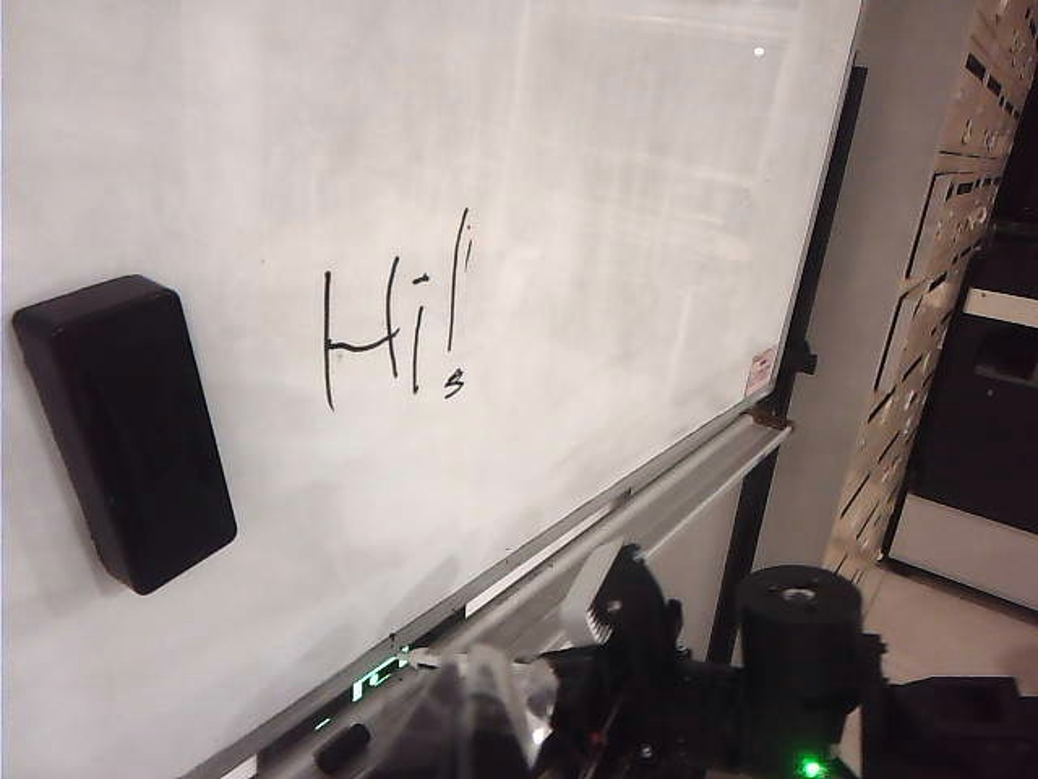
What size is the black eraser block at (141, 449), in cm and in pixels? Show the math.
Physical size ≈ 12.6 cm
Edges: (88, 288), (182, 571)
Size in the image = √((182 − 88)² + (571 − 288)²) = 298 px
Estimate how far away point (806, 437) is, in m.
1.172
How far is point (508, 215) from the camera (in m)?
0.468
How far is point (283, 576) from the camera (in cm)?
41.0
